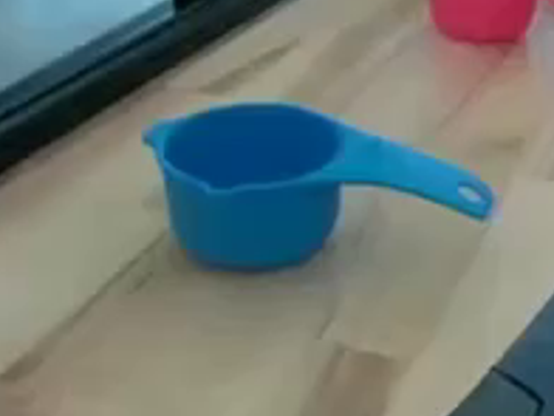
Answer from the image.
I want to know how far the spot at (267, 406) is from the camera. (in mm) Approximately 332 mm.
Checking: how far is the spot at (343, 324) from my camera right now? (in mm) Roughly 366 mm.
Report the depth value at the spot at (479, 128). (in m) Around 0.504 m.
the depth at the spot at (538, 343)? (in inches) Estimated at 3.0 in.
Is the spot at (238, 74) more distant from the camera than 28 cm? Yes.
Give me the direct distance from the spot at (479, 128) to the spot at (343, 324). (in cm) 18.4 cm
